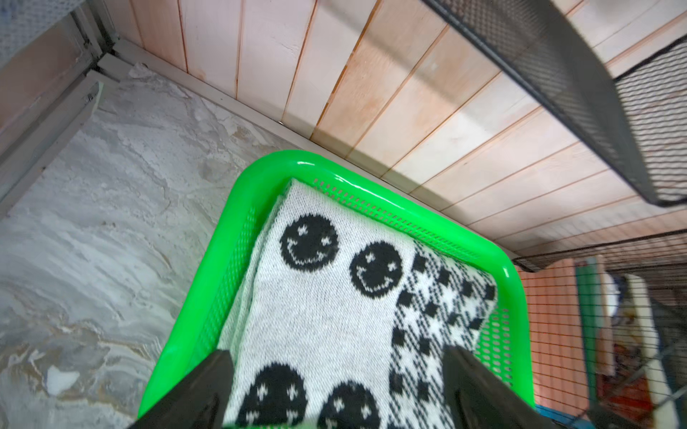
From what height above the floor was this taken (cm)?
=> 29.8 centimeters
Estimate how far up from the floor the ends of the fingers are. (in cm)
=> 20.0 centimeters
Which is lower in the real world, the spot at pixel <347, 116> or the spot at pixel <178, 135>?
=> the spot at pixel <178, 135>
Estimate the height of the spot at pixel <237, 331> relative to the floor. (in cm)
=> 4.8 centimeters
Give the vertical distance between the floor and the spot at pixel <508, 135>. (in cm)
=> 14.7 centimeters
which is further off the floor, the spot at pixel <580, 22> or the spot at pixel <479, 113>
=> the spot at pixel <580, 22>
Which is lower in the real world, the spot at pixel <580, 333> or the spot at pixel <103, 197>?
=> the spot at pixel <103, 197>
